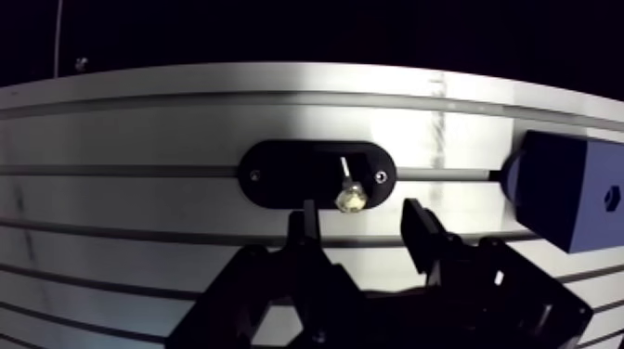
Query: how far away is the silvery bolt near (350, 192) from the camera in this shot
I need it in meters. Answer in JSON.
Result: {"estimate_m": 0.188}
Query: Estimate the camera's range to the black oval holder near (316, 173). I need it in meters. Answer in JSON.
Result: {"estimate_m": 0.224}
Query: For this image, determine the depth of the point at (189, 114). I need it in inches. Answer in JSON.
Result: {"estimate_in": 9.1}
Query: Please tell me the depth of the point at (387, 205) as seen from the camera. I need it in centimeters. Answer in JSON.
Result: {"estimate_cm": 24.4}
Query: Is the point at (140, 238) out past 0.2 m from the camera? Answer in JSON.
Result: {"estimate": true}
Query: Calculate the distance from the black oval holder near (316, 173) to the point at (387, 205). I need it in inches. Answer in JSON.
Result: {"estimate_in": 2.4}
